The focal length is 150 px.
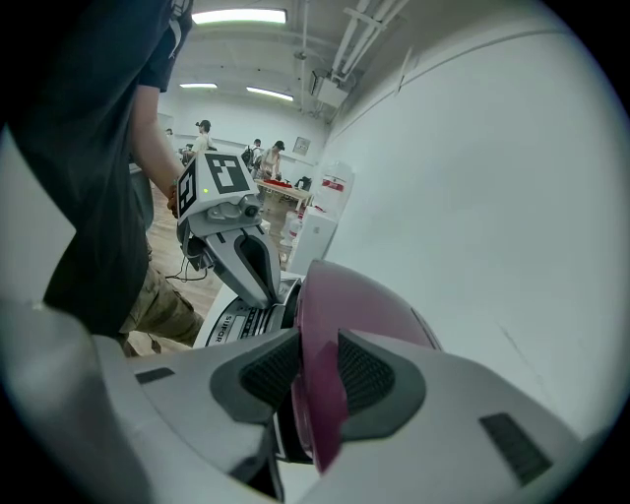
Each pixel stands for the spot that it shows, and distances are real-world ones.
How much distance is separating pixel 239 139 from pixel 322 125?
2.73m

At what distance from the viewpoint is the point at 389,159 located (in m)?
0.76

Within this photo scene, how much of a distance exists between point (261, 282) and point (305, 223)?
1169mm

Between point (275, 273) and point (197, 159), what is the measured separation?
156 millimetres

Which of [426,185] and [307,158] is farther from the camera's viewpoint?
[307,158]

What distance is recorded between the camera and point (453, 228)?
358 mm

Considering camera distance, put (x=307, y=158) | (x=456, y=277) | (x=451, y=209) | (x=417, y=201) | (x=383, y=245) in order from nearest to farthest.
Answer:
1. (x=456, y=277)
2. (x=451, y=209)
3. (x=417, y=201)
4. (x=383, y=245)
5. (x=307, y=158)

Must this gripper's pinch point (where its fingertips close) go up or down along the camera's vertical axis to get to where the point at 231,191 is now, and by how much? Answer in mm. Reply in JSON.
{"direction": "up", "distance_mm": 127}

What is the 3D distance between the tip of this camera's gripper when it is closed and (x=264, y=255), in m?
0.12

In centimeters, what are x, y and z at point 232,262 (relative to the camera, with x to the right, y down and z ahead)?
(-9.2, 0.6, 14.8)

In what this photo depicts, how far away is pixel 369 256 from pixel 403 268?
0.794ft

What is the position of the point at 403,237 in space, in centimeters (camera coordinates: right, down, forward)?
(35.2, -7.7, 56.4)

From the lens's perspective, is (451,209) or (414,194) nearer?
(451,209)

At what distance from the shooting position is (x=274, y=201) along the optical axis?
14.561 feet

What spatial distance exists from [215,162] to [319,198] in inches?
48.33

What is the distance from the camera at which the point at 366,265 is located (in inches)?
30.00

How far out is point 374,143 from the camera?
989 millimetres

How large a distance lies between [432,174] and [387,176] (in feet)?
1.11

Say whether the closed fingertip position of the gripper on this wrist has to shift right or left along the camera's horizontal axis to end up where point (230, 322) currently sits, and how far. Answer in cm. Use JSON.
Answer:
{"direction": "left", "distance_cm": 9.4}

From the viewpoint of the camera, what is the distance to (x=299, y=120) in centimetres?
372.1

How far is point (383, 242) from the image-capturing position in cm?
68.0

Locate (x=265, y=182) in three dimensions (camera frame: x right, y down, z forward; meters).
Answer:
(-0.959, -1.341, 2.447)

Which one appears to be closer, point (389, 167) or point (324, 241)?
point (389, 167)

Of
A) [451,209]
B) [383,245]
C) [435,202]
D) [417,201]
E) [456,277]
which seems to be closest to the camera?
[456,277]

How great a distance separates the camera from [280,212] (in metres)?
3.73

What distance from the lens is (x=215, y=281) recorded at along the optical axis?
1286 mm

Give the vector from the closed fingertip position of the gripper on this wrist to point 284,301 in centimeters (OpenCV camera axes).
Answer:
(-3.5, 0.5, 7.6)
